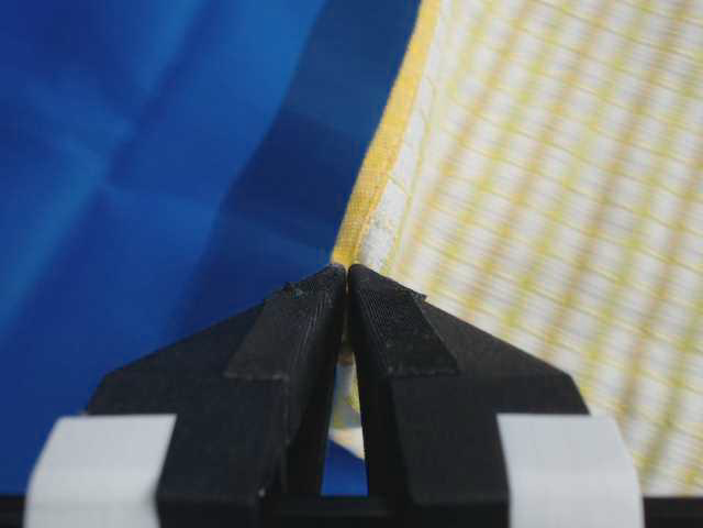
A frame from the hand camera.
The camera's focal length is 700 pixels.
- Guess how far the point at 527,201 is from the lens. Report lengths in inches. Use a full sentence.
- The point at 527,201 lies at roughly 8.8 inches from the camera.
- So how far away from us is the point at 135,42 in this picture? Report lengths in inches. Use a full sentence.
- The distance between the lens and the point at 135,42 is 9.9 inches.
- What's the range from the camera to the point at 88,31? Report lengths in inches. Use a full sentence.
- From the lens, the point at 88,31 is about 9.9 inches away.
